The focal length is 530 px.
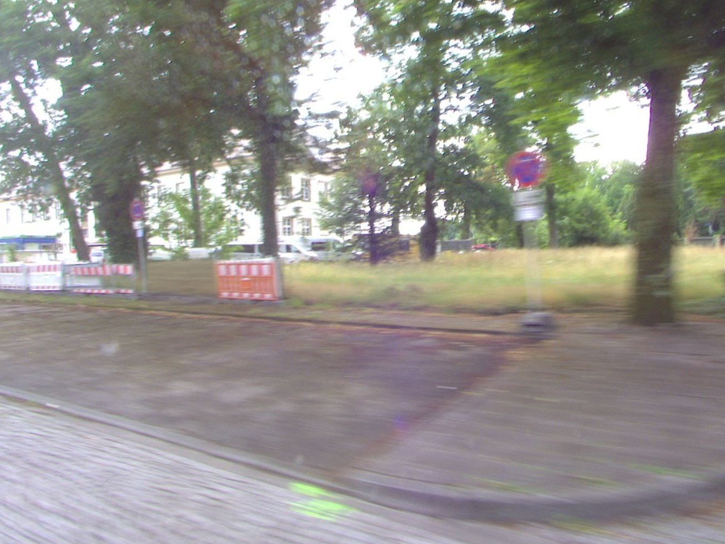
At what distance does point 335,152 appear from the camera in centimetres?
1405

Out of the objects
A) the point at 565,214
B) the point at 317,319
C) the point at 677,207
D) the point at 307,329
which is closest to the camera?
the point at 677,207

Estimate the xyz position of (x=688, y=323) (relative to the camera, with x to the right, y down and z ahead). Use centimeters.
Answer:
(537, 82, 864)

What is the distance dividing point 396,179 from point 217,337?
28590 mm

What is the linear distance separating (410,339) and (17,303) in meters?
14.7

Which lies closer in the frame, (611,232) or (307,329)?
(307,329)

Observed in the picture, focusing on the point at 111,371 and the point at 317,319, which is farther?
the point at 317,319

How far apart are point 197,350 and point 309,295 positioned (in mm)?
5042

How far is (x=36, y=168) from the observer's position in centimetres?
2031

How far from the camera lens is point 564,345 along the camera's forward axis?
7222mm

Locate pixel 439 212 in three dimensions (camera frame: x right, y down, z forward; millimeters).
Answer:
(5088, -3744, 35014)

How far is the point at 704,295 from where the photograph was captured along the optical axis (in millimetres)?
10597

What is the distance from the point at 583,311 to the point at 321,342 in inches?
201

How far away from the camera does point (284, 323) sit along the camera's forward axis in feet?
36.8

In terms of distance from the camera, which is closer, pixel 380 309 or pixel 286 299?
pixel 380 309

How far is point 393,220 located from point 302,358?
28747mm

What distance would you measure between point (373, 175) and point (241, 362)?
89.1 ft

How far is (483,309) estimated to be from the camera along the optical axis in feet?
34.9

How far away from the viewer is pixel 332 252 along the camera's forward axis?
4025 cm

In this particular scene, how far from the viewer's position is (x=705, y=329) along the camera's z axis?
7.97 m

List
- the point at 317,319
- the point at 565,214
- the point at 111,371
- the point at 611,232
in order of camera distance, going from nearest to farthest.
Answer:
the point at 111,371, the point at 317,319, the point at 565,214, the point at 611,232

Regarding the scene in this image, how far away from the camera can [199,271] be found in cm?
1500

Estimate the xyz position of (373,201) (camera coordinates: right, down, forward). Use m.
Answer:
(0.75, -4.49, 35.12)
